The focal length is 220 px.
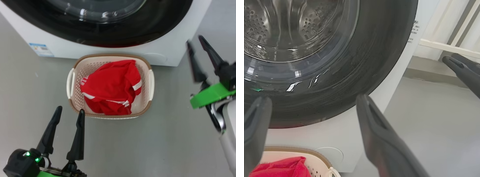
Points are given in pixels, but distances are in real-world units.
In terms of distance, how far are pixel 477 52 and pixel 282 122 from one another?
171.6 centimetres

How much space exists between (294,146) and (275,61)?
0.745ft

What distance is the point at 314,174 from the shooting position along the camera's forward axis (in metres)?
0.53

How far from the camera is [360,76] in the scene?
0.42 meters

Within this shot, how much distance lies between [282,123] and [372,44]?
23.8 centimetres

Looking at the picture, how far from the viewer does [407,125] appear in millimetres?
1027

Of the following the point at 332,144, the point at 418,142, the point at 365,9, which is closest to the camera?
the point at 365,9

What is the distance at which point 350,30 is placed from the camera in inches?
15.52

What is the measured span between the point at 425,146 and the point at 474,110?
59.5 cm

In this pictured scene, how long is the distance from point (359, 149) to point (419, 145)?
1.326ft

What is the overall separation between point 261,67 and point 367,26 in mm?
232

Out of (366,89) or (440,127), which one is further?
(440,127)

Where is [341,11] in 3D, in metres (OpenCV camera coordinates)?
(-0.035, -0.139, 0.379)

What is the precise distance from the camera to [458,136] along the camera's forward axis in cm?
108.4

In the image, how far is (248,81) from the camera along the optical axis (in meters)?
0.40

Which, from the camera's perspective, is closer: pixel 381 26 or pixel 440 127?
pixel 381 26

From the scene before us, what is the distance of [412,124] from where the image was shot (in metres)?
1.04

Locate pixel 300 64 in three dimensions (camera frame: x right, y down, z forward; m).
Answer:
(-0.130, -0.049, 0.440)

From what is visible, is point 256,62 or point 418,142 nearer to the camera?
point 256,62

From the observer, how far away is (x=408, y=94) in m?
1.28

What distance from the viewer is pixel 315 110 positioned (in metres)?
0.43

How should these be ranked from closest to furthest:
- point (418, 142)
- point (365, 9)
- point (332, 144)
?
point (365, 9)
point (332, 144)
point (418, 142)

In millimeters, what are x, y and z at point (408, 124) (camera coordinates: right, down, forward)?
(199, 156, 1035)
